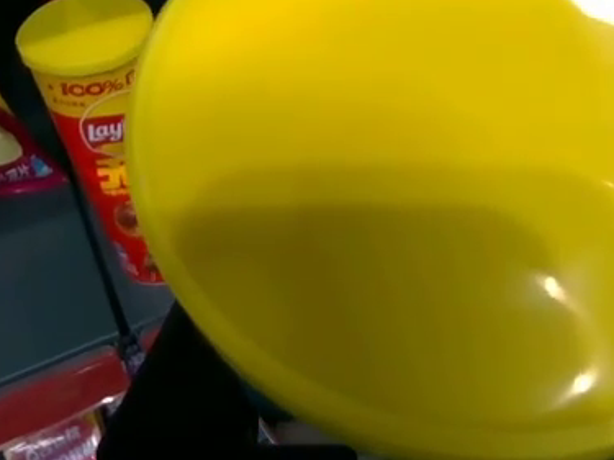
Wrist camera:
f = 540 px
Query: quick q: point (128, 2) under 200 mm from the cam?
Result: no
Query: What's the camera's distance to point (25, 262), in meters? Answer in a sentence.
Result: The estimated depth of point (25, 262) from the camera is 0.431 m.
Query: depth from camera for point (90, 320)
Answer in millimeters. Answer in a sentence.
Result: Point (90, 320) is at a depth of 404 mm.
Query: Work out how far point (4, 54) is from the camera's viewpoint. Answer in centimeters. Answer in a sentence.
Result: Point (4, 54) is at a depth of 49.7 cm.
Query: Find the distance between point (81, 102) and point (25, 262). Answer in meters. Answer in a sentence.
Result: The Euclidean distance from point (81, 102) to point (25, 262) measures 0.208 m.
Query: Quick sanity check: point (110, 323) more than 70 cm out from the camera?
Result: no
